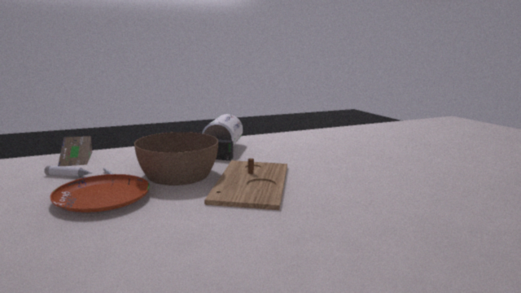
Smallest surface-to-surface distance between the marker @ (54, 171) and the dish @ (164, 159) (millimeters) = 86
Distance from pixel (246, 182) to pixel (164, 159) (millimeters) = 144
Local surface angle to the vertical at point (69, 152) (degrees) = 67
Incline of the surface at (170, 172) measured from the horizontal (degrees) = 72
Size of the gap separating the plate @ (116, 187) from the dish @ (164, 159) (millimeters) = 13
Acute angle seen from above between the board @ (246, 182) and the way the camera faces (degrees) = 7
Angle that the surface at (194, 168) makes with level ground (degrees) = 73
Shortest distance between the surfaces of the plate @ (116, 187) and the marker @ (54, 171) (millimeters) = 36
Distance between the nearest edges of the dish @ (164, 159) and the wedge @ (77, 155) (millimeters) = 132
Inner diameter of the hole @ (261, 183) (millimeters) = 51
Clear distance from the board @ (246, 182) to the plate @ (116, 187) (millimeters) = 93
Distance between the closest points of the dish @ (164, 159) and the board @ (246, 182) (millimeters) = 22
